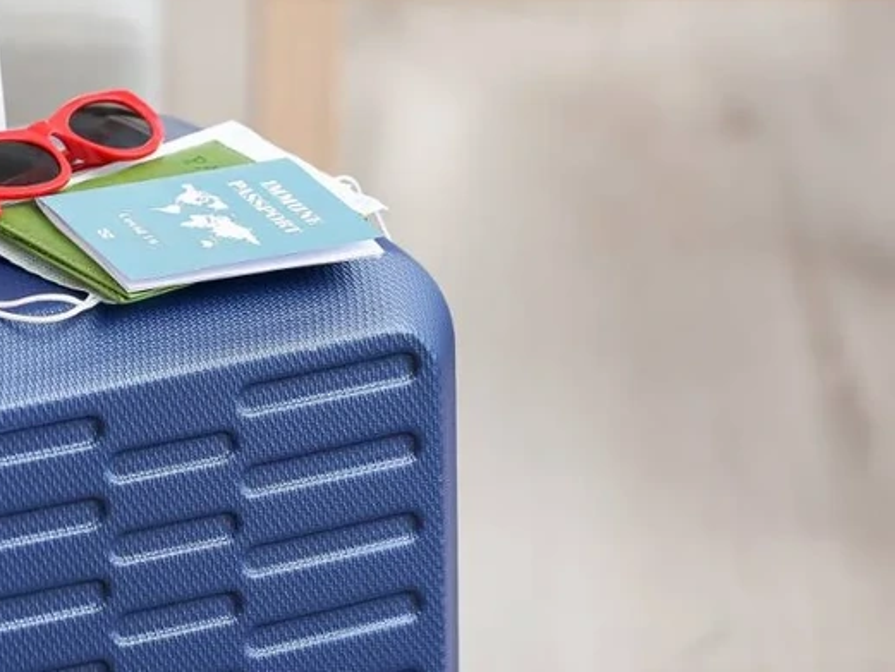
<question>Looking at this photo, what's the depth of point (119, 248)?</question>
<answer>163 centimetres.</answer>
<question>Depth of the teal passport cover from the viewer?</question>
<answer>166 centimetres.</answer>
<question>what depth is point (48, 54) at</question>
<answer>236 centimetres.</answer>
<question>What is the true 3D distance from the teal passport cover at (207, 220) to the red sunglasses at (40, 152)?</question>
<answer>10 centimetres.</answer>
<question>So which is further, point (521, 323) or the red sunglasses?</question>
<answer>Point (521, 323).</answer>
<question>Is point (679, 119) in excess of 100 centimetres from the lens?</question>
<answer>Yes.</answer>
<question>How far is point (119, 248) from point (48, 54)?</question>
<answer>73 centimetres.</answer>
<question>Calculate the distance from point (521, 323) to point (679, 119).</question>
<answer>58 centimetres.</answer>
